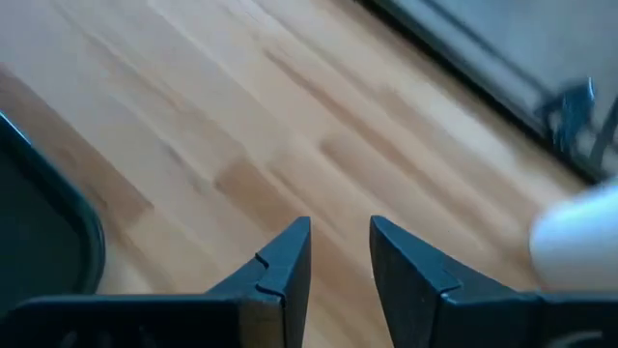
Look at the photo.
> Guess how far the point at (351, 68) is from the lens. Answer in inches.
About 13.6 in.
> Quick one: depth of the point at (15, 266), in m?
0.223 m, roughly.
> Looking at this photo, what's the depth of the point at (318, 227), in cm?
Its depth is about 28.0 cm.
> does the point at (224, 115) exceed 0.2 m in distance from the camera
yes
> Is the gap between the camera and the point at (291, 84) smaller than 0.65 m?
yes
